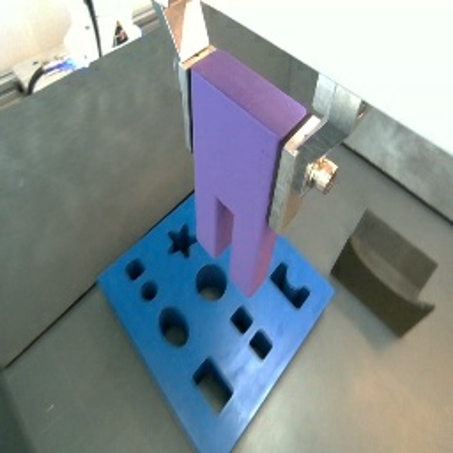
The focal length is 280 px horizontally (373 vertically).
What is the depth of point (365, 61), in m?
0.067
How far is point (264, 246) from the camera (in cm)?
15.7
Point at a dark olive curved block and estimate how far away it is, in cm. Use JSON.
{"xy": [388, 262], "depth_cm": 45.9}
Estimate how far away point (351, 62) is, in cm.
6.9
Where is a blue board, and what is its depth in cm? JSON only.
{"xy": [214, 351], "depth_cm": 33.1}
